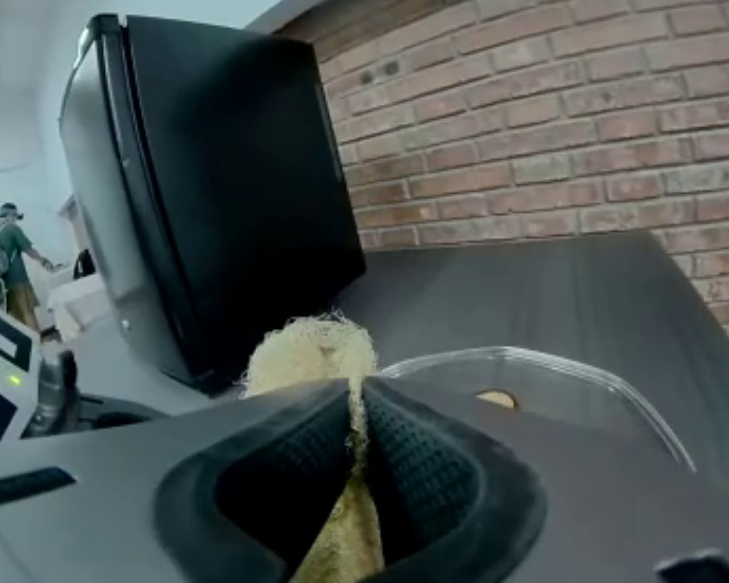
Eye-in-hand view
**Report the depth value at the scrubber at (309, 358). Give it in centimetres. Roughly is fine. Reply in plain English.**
It's roughly 13 centimeters from the lens.

